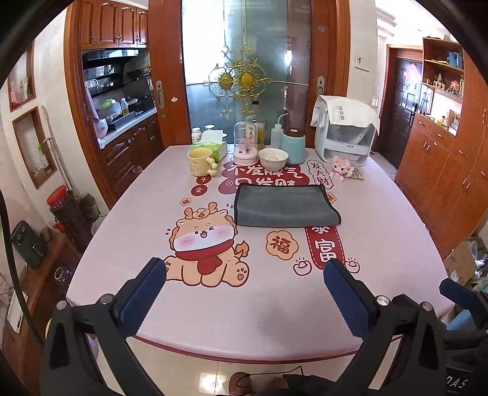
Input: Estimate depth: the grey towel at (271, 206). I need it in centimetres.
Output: I'd say 53.3 cm.
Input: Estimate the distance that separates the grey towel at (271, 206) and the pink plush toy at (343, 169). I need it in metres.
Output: Roughly 0.351 m in a straight line.
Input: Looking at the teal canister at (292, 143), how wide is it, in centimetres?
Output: It's about 10.3 cm across.
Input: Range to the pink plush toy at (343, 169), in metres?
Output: About 0.638 m from the camera.
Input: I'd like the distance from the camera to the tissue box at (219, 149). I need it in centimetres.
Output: It's 73.8 cm away.
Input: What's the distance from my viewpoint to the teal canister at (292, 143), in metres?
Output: Roughly 0.684 m from the viewpoint.
